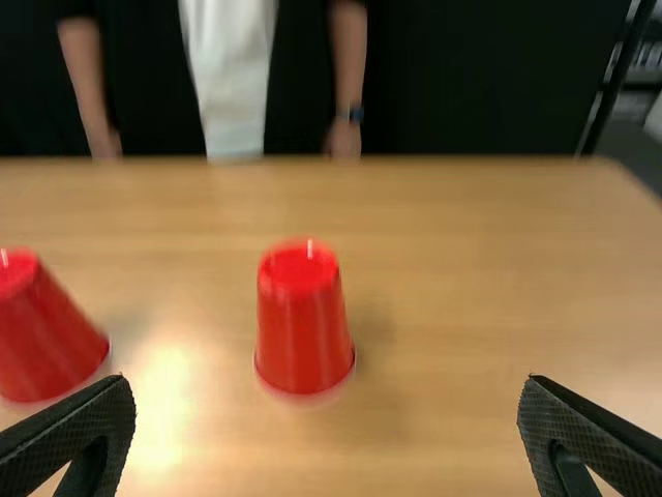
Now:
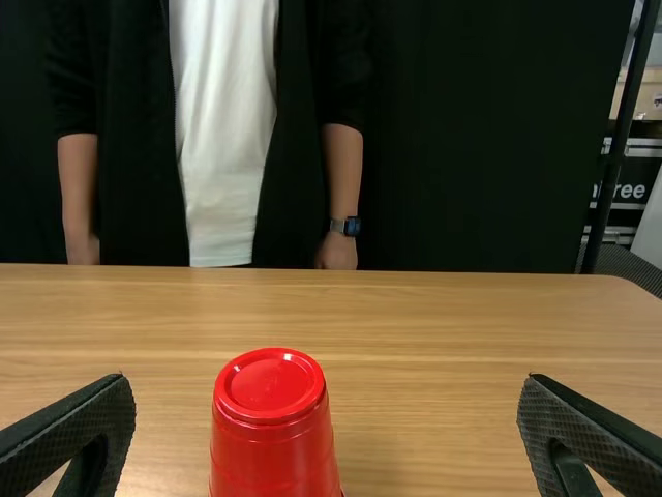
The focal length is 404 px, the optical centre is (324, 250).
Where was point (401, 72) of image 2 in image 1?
out of view
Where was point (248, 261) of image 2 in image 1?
[260, 151]
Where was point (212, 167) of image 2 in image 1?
[219, 58]
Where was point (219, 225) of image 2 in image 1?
[231, 117]
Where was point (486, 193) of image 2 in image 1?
[495, 74]
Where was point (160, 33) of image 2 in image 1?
out of view
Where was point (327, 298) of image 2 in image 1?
[335, 188]
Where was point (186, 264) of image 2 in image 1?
[203, 153]
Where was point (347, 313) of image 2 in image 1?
[352, 201]
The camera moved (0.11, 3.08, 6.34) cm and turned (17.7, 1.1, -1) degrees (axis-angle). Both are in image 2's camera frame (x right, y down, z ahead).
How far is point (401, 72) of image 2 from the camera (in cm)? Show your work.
Match in image 1: out of view, so can't triangulate
Estimated depth ≈ 77.0 cm
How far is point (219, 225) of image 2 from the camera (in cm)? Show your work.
Match in image 1: (231, 117)
Lens distortion: small
Corrected for the turn = (231, 117) rotated by (-17.7, -1.1, 1) degrees = (229, 244)
Shift in y = 244 - 225 = 19 px
Pixels from centre = 244 - 250 = -6 px
Depth = (focal length · move down - pixels from centre · move ahead) / shift = (404 · 3.08 - (-6) · 6.34) / 19 = (1244.32 - (-38.04)) / 19 = 1282.36 / 19 = 67.5 cm
